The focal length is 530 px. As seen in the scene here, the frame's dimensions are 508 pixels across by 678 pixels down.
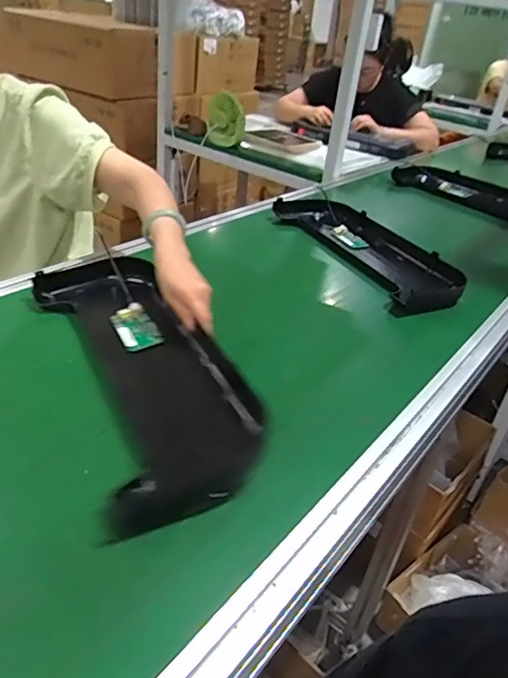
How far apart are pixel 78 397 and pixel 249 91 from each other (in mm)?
2406

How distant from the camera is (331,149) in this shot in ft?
5.309

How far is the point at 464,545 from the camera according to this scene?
1.383 m

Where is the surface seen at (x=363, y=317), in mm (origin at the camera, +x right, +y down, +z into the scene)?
(188, -36, 910)

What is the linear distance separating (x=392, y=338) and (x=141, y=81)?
162.5 centimetres

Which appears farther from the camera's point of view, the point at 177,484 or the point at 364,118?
the point at 364,118

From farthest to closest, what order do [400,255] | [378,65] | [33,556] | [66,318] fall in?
[378,65]
[400,255]
[66,318]
[33,556]

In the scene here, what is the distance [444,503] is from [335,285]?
588 millimetres

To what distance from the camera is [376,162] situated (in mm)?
1781

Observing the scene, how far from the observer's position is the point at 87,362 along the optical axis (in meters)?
0.720

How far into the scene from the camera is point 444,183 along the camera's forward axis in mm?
1673

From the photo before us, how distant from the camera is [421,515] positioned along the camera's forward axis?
4.051 feet

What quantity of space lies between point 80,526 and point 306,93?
2.055 m

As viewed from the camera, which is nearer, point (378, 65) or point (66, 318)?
point (66, 318)

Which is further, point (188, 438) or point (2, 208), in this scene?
point (2, 208)

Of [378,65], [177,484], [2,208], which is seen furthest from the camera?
[378,65]

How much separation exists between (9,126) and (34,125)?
0.049 m

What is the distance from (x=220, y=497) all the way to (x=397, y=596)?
0.879 metres

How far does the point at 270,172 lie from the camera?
5.955ft

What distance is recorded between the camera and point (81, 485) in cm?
55.8

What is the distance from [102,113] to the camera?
205.2 cm

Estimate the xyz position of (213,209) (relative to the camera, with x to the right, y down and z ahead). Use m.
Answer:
(-0.220, -0.702, 2.871)

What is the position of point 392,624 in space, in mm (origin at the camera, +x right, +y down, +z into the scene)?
(335, 694, 1296)
